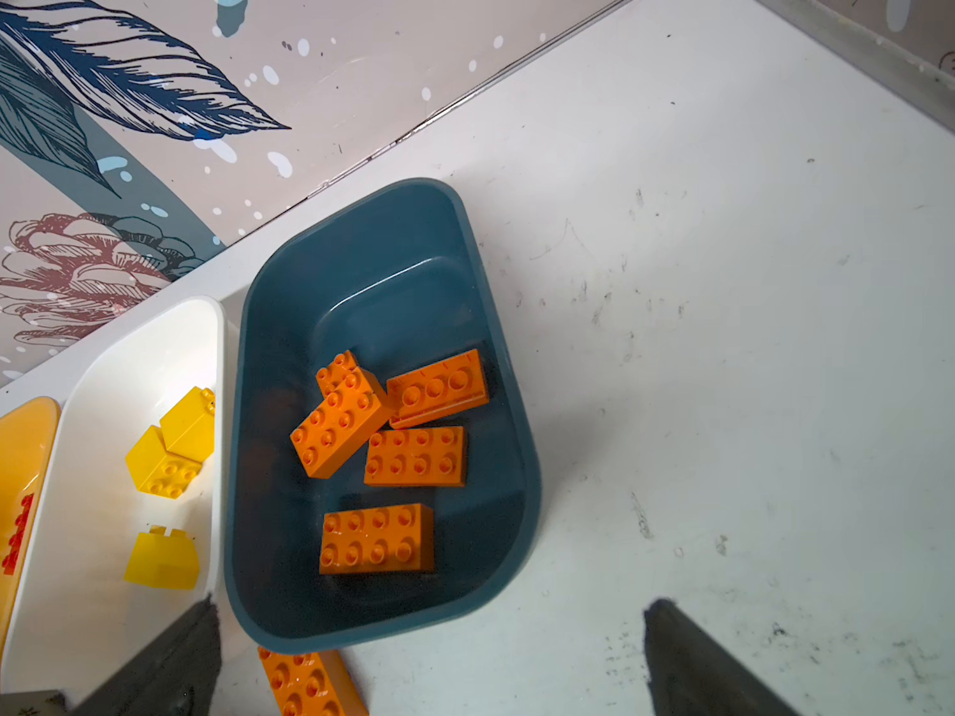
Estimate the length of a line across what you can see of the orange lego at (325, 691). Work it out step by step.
Actual size: about 3.8 cm
Endpoints: (281, 709), (352, 681)
Size in pixels = sqrt((352 - 281)^2 + (709 - 681)^2) = 76 px
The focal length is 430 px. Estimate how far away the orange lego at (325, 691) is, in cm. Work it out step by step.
Depth = focal length * actual size / size in pixels = 430 * 3.8 / 76 = 21.5 cm
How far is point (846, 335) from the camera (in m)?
0.21
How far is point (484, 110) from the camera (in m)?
0.38
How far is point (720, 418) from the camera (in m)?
0.21
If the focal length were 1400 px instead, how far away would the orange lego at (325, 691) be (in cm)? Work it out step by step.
Depth = focal length * actual size / size in pixels = 1400 * 3.8 / 76 = 70.0 cm
